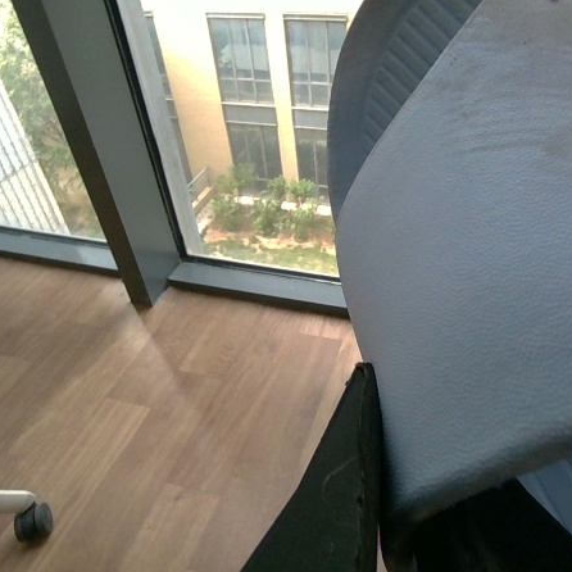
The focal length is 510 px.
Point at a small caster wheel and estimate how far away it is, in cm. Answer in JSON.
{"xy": [31, 523], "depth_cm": 76.4}
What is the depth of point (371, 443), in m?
0.071
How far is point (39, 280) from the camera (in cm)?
131.2
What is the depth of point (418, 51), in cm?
14.6
